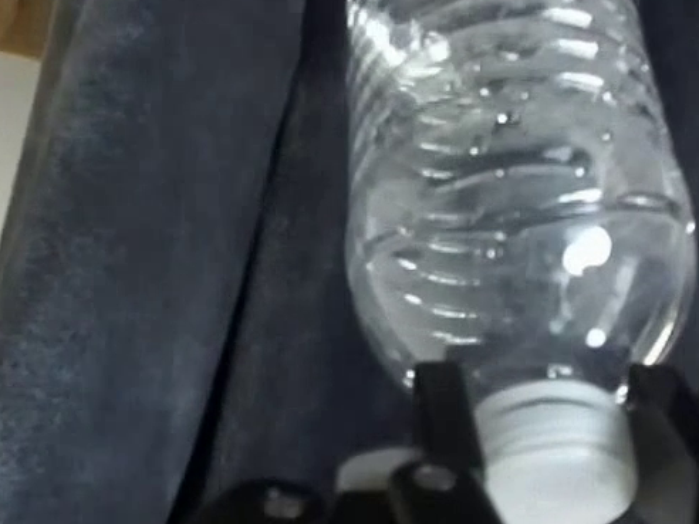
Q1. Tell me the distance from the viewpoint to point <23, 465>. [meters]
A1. 0.222 m, roughly.

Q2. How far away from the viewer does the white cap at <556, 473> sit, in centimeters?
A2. The depth is 15.4 cm.

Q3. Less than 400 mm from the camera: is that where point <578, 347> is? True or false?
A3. True.

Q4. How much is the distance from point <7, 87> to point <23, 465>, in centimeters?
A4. They're about 167.5 cm apart.

